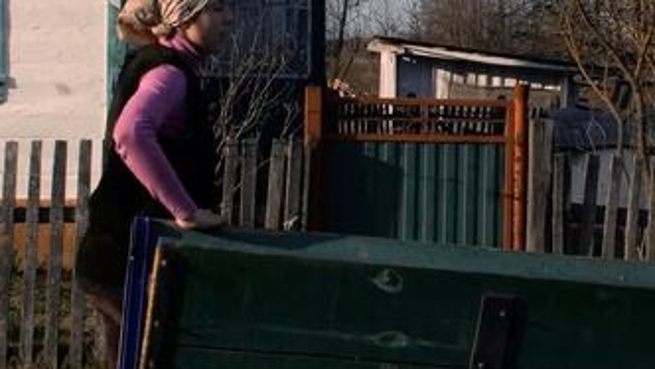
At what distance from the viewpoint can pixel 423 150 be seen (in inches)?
305

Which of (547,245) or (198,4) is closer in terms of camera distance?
(198,4)

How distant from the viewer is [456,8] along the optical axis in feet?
143

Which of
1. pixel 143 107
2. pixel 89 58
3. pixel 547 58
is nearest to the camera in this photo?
pixel 143 107

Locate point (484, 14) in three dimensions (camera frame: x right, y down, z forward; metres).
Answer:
(4.23, -4.58, 31.79)

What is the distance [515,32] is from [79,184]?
56.1 feet

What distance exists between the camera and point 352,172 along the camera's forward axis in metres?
7.69

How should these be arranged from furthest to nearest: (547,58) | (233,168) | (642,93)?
1. (547,58)
2. (642,93)
3. (233,168)

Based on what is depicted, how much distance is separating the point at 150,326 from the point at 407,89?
80.5 feet

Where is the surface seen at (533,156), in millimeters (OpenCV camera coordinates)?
(1244, -166, 7127)

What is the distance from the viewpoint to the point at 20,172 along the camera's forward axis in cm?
1109

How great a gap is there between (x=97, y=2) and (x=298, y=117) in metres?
5.22

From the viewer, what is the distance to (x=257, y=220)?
6.90 meters

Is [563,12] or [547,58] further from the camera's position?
[547,58]

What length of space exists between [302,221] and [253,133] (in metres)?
5.83

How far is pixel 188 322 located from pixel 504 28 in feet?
85.7

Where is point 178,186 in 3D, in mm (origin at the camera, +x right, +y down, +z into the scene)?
(-393, 4, 3183)

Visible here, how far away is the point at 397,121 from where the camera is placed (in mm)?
7683

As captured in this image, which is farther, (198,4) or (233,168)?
(233,168)

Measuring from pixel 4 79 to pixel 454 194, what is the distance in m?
5.05

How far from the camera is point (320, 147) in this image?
24.6 feet

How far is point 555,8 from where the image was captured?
35.9 feet

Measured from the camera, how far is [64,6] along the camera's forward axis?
11.0 m
